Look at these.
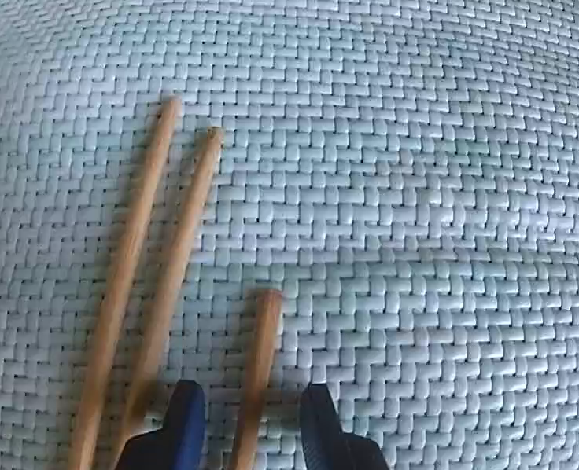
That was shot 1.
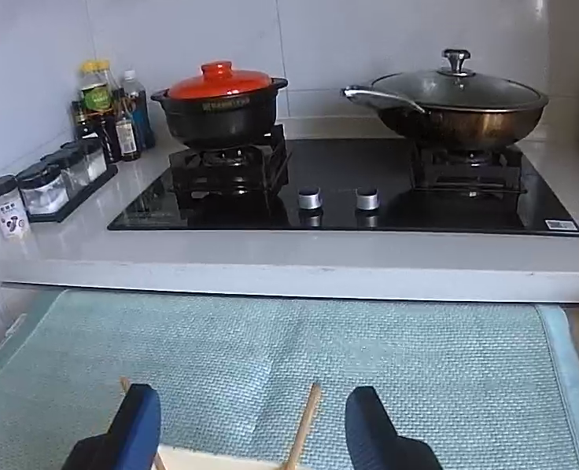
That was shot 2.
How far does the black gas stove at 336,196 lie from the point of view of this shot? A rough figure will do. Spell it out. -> Eighty centimetres.
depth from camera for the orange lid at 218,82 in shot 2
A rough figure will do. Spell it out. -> Eighty-two centimetres.
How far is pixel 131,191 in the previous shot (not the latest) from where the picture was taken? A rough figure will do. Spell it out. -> Fourteen centimetres.
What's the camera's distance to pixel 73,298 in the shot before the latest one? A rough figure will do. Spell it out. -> Thirteen centimetres.
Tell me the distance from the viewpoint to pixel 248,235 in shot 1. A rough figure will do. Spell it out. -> Fourteen centimetres.
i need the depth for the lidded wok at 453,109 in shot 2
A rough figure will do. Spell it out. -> Sixty-seven centimetres.
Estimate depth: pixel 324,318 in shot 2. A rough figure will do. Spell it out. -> Sixty-one centimetres.
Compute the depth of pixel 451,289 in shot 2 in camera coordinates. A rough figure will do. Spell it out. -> Sixty centimetres.
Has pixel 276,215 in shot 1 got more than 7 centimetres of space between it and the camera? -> Yep.
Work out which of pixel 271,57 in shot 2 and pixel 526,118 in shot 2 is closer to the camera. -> Pixel 526,118 in shot 2.
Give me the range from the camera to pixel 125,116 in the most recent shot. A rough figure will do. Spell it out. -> One hundred seven centimetres.
